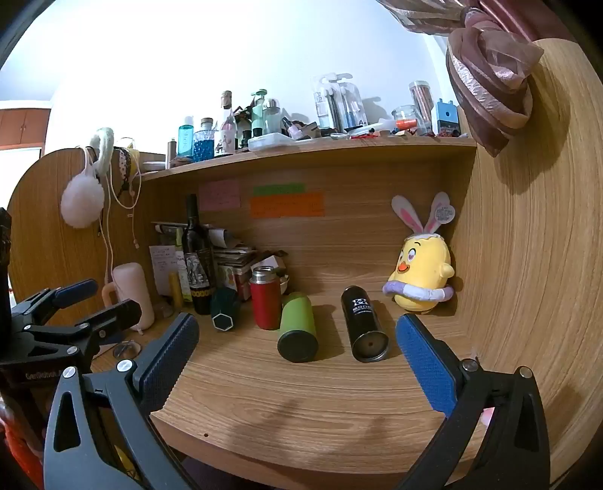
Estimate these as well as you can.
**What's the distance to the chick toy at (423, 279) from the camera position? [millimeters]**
420 mm

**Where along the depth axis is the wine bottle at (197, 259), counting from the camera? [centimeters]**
50.2 cm

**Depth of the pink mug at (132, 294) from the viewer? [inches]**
16.3 in

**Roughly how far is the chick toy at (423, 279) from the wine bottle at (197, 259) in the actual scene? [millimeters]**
496 mm

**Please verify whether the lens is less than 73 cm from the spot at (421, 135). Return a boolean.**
true

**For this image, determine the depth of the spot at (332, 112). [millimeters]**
494 mm

